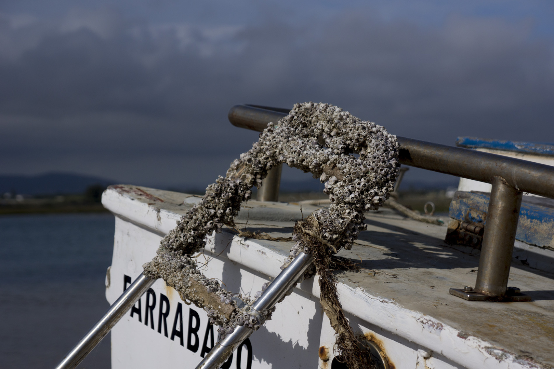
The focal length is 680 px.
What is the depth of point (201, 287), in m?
1.037
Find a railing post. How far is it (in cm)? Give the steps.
Position in the image: (497, 246)
Endpoints: (489, 300), (507, 182)
Span in pixels = √((507 - 489)² + (300 - 182)²) = 119 px
Actual span ≈ 16.5 cm
Depth = focal length × actual span / span in pixels = 680 × 16.5 / 119 = 94.3 cm
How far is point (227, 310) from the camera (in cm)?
97.2
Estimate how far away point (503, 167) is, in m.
0.939
